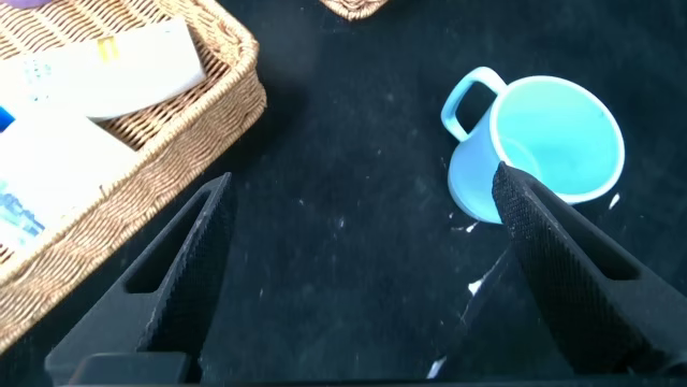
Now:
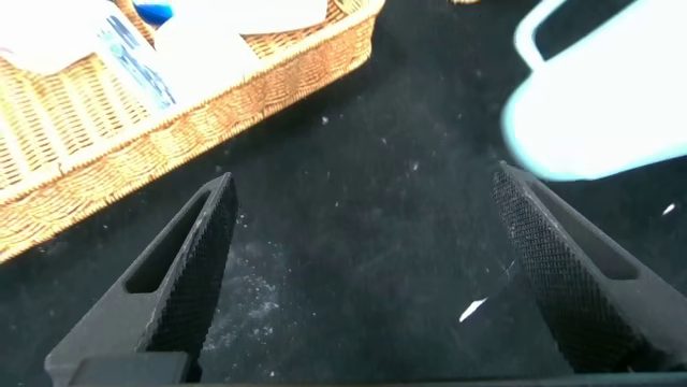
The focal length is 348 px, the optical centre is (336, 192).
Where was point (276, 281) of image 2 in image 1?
out of view
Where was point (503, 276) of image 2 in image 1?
[459, 325]
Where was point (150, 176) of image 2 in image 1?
[33, 317]
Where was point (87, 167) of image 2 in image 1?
out of view
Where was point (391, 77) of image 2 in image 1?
[295, 125]
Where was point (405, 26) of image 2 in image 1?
[300, 61]
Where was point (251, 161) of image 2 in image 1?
hidden
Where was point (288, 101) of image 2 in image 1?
[181, 184]
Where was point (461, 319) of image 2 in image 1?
out of view
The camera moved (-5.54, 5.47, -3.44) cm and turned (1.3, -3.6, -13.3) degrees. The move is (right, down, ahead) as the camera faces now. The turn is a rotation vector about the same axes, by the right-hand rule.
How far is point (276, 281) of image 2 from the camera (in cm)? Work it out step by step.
In image 1: out of view, so can't triangulate
Depth ≈ 26.8 cm
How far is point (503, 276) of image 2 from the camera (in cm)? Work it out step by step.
In image 1: (459, 325)
Lens distortion: small
With the camera's turn undone = (459, 325) rotated by (-1.3, 3.6, 13.3) degrees = (449, 365)
Shift in y = 365 − 276 = 89 px
Pixels from centre = 365 − 192 = 173 px
Depth = (focal length × move down − pixels from centre × move ahead) ÷ shift = (348 × 5.47 − 173 × (-3.44)) ÷ 89 = (1903.56 − (-595.12)) ÷ 89 = 2498.68 ÷ 89 = 28.1 cm
